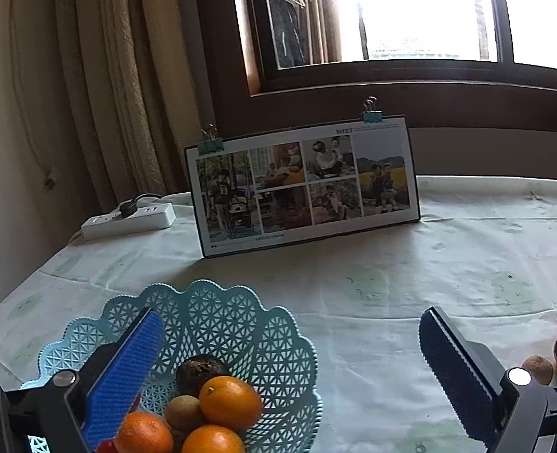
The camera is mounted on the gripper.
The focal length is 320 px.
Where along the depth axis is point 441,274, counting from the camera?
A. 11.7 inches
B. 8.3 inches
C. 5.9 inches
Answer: A
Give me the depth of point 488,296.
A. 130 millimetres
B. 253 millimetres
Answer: B
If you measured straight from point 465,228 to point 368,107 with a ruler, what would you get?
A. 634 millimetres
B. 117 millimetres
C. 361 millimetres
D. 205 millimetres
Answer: D
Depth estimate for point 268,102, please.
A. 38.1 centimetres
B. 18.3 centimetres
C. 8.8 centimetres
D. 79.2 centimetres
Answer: D
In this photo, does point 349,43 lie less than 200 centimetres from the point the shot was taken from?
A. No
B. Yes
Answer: B
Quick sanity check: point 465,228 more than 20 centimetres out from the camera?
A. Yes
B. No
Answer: A
